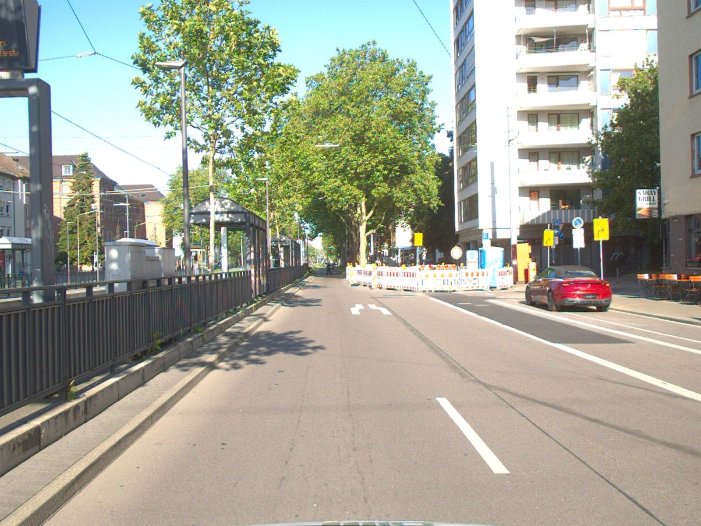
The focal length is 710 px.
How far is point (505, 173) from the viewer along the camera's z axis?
53.9 meters

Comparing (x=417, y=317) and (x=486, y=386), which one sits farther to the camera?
(x=417, y=317)

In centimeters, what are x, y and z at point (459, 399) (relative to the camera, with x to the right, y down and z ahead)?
(124, 147, 808)

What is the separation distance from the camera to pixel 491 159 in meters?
53.9

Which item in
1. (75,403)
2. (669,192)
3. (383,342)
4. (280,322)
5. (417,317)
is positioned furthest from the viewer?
(669,192)

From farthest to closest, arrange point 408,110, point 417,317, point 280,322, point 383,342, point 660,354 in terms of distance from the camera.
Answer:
point 408,110 → point 417,317 → point 280,322 → point 383,342 → point 660,354

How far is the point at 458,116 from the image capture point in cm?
6277

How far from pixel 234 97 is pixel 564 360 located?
11025 mm

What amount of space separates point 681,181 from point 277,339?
61.7 feet

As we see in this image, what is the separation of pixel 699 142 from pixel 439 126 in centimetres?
3684

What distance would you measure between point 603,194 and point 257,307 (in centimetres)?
3789

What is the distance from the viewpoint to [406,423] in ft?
22.7

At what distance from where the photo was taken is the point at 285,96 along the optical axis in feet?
53.3

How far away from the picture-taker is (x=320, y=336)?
1452cm

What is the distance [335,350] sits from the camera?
1232 cm

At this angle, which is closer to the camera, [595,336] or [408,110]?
[595,336]

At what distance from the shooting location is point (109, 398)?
6.87 meters

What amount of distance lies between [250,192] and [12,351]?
30.1m

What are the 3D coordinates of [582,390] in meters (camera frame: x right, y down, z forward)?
(2.82, 1.48, 8.65)

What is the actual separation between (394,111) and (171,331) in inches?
2289

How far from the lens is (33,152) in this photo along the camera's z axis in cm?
612

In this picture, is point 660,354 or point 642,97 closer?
point 660,354

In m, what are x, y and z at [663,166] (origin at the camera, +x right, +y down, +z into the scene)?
(12.17, -3.57, 27.65)
